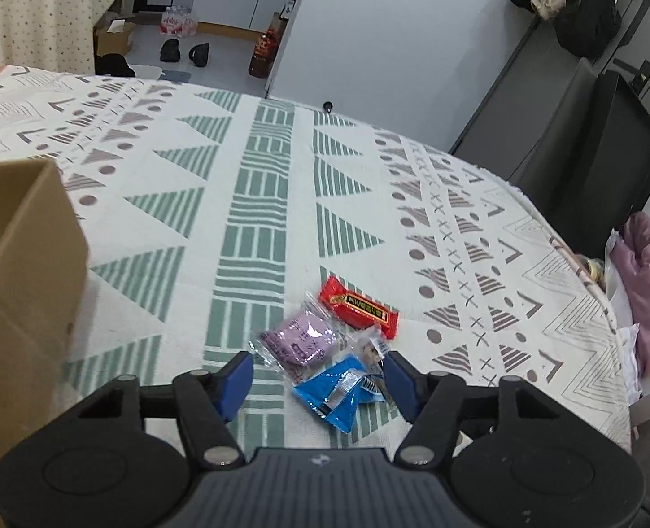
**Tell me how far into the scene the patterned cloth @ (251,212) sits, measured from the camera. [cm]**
29.7

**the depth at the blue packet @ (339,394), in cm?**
18.7

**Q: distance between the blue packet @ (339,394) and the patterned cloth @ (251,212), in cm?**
18.2

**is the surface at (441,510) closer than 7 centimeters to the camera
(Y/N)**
Y

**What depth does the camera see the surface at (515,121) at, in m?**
1.077

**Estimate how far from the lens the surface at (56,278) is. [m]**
0.132

